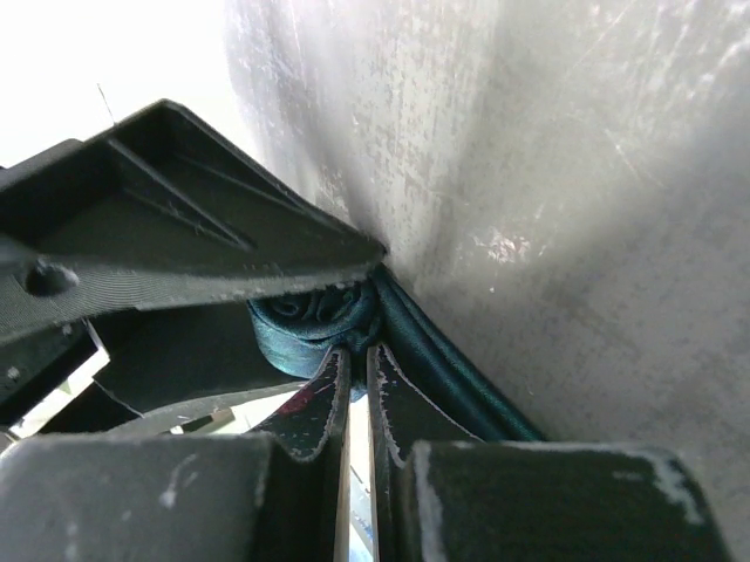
In this image, the dark teal fabric necktie at (298, 327) sits on the gripper's left.
Seen from the camera, the dark teal fabric necktie at (298, 327) lies at a depth of 0.133 m.
